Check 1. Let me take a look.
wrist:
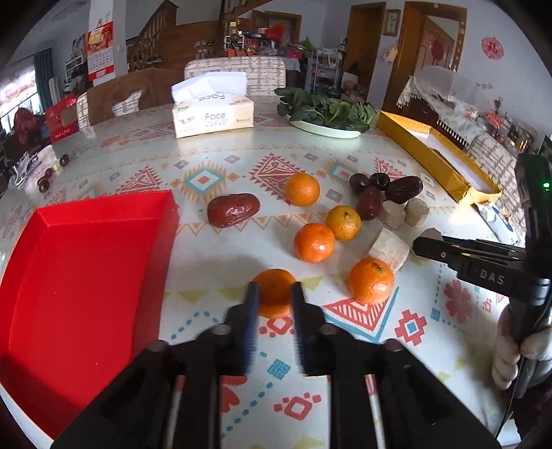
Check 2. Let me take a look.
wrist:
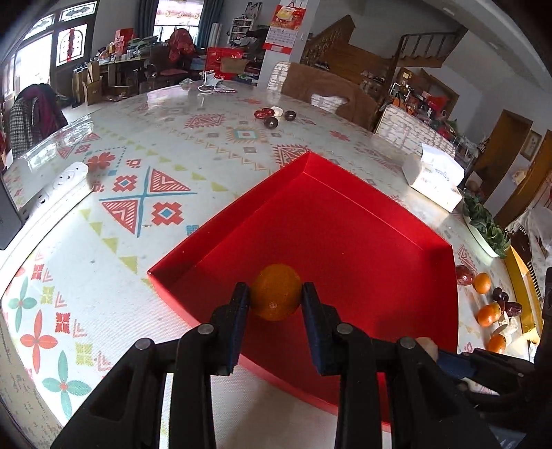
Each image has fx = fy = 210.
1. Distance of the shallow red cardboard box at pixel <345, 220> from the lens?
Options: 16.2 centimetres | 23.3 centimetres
23.3 centimetres
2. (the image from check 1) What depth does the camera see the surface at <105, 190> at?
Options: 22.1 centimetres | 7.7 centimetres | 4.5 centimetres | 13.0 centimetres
22.1 centimetres
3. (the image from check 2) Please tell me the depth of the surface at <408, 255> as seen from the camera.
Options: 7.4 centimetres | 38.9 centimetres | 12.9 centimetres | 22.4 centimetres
22.4 centimetres
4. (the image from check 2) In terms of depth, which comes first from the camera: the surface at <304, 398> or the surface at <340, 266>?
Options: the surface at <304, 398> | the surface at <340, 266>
the surface at <304, 398>
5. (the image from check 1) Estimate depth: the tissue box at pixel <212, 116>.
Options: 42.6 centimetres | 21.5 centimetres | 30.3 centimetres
30.3 centimetres
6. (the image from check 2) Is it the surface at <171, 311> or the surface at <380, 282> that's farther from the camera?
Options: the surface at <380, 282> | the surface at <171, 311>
the surface at <380, 282>
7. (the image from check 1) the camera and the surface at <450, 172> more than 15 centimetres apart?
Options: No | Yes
Yes
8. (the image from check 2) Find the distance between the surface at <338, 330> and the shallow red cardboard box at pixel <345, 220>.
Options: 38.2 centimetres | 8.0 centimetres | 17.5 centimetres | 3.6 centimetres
17.5 centimetres
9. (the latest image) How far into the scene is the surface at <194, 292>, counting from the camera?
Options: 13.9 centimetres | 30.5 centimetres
13.9 centimetres
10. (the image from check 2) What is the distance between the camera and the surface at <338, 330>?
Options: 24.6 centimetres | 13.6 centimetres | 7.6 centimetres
7.6 centimetres
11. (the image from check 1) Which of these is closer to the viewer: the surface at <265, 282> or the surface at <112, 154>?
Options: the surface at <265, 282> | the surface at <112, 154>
the surface at <265, 282>
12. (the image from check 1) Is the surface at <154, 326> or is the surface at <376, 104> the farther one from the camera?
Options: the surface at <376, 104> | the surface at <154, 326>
the surface at <376, 104>
